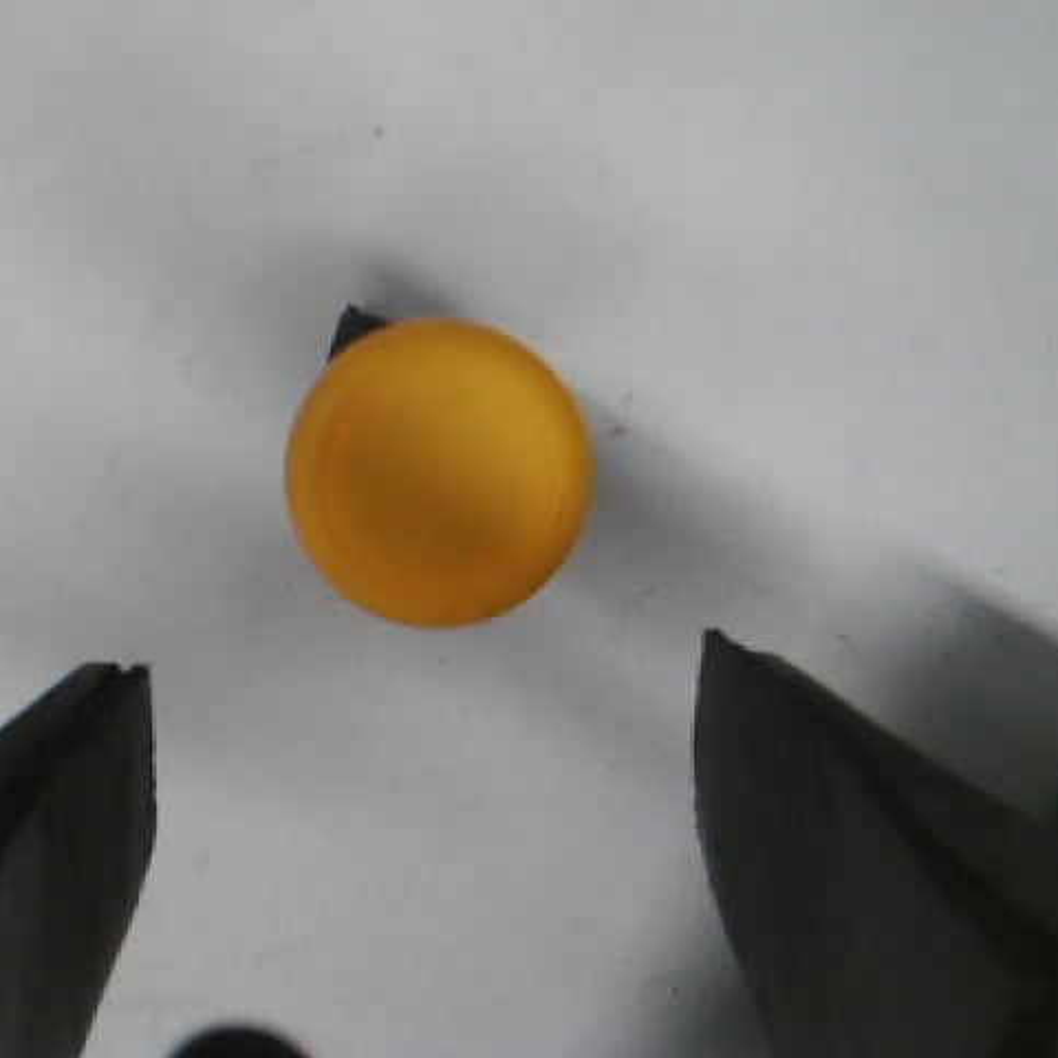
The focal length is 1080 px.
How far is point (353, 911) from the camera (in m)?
0.225
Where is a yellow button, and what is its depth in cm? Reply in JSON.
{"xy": [437, 474], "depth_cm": 13.4}
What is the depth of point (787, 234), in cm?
20.6
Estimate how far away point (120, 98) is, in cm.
19.8
